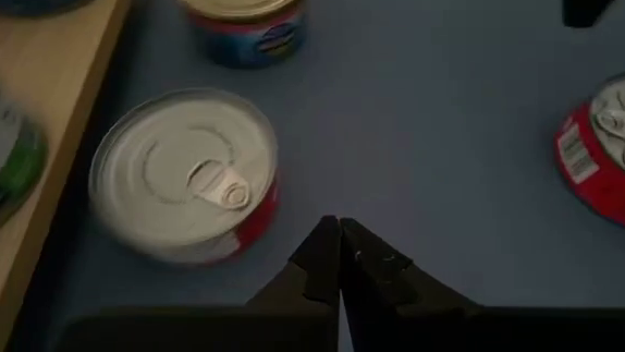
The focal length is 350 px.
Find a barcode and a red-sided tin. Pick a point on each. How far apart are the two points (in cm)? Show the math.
Barcode: pixel (581, 166), depth ≈ 18.2 cm
Red-sided tin: pixel (605, 147), depth ≈ 17.0 cm
Difference across the image ≈ 0.9 cm
Depth difference = 18.2 − 17.0 = 1.2 cm
Straight-line distance = √(difference across the image² + depth difference²) = √(0.9² + 1.2²) = 1.5 cm
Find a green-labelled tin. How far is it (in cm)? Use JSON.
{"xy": [2, 143], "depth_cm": 12.8}
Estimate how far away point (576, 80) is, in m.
0.234
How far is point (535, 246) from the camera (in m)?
0.179
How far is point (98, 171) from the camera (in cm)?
16.2
